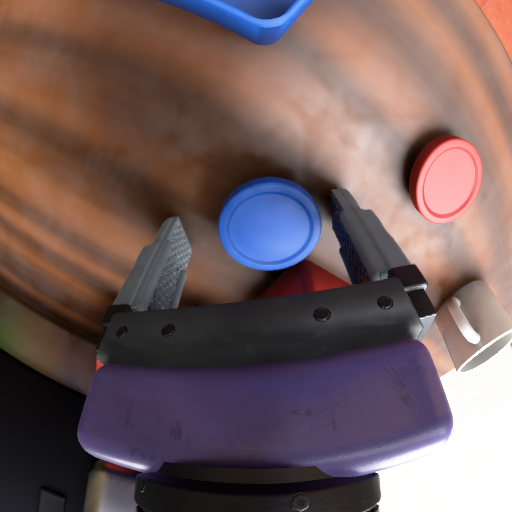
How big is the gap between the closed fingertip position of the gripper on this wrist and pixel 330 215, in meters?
0.05

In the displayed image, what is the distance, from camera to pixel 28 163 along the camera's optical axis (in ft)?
0.39

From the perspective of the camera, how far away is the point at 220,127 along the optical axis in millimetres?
118

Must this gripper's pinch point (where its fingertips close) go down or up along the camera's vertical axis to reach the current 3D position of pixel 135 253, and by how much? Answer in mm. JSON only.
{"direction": "down", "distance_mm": 20}

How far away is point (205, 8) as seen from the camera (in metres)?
0.06

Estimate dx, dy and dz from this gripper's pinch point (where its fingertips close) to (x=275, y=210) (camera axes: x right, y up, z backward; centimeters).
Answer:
(1.0, 0.3, 1.9)

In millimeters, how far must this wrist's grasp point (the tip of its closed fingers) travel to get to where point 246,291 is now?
68

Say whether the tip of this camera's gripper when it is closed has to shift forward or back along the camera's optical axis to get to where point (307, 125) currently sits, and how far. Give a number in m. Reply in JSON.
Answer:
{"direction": "back", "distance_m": 0.035}

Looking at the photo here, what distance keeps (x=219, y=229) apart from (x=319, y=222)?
57 mm

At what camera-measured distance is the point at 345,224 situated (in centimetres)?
11.0

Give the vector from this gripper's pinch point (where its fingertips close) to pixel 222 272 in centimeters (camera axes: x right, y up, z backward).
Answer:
(-2.6, -3.4, -3.2)

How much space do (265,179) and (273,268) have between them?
0.06 metres

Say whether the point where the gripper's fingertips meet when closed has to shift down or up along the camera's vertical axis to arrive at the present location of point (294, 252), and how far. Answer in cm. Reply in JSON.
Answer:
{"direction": "down", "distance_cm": 2.0}

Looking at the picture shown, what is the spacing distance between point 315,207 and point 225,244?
0.06 metres

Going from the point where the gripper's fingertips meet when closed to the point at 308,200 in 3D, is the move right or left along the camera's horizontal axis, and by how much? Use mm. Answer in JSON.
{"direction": "right", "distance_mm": 28}

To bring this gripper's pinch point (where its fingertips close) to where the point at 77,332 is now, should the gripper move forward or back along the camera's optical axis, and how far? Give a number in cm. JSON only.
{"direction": "forward", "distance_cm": 9.5}

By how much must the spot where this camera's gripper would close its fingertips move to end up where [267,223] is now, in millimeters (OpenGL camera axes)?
(6, -4, 14)

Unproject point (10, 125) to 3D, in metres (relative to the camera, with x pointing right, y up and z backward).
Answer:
(-0.180, 0.096, -0.096)

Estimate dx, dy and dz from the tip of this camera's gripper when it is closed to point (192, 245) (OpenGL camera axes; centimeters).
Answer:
(-4.5, -1.5, -1.6)

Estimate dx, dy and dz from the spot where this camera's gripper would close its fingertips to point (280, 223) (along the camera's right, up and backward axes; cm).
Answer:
(1.4, -0.3, 1.4)
